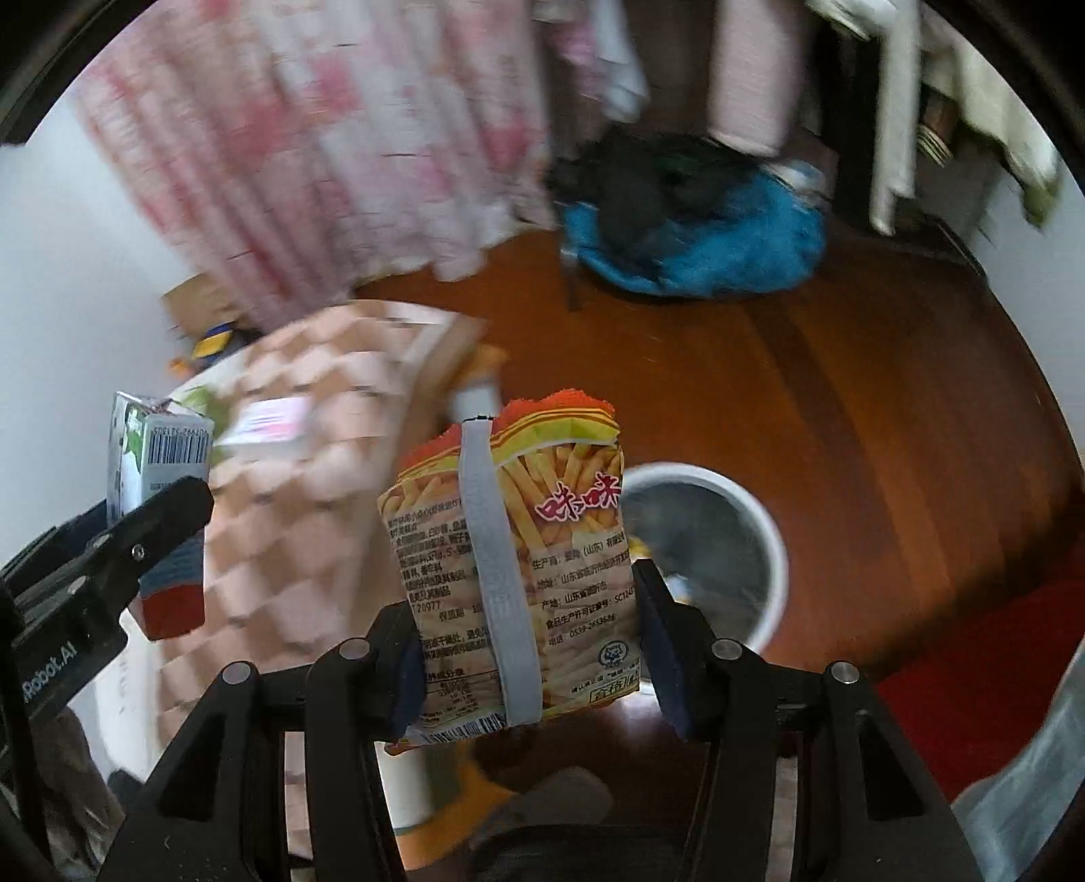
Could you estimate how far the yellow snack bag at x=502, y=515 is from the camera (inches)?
3.5 inches
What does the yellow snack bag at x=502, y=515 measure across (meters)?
0.053 meters
